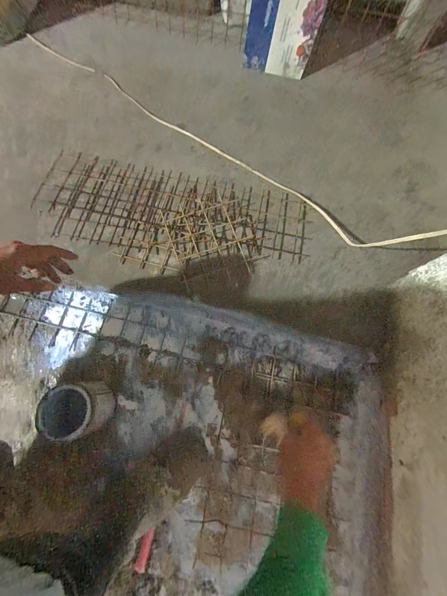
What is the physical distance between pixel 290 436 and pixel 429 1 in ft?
4.833

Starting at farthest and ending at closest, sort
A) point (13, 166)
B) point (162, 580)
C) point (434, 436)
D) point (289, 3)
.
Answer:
1. point (13, 166)
2. point (289, 3)
3. point (162, 580)
4. point (434, 436)

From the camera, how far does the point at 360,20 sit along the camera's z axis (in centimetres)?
88.4

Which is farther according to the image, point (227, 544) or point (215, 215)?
point (215, 215)

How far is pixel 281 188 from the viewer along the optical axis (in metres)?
0.739

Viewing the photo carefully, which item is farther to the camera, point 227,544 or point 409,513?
point 227,544

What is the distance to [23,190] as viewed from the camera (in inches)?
34.63

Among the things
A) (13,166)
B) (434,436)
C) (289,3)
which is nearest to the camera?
(434,436)

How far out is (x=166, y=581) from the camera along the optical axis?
0.499 m

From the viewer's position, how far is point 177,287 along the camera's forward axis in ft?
2.076

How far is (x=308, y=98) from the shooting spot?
2.794 feet

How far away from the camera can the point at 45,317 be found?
62.6cm

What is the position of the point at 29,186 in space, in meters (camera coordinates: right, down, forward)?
(-0.709, -0.408, 0.876)

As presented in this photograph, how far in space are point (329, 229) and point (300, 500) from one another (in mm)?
648

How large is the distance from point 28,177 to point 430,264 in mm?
1249

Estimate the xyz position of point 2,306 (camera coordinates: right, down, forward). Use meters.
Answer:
(-0.575, 0.022, 0.628)

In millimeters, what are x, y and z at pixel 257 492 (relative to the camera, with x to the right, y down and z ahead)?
(70, 414, 540)

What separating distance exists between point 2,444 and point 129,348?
32.7 cm

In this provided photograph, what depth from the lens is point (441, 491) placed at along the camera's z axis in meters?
0.427

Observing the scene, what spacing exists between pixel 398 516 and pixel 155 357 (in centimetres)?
57.6

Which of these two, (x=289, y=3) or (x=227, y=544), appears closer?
(x=227, y=544)

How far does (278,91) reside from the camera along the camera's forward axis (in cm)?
87.3

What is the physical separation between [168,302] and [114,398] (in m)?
0.260
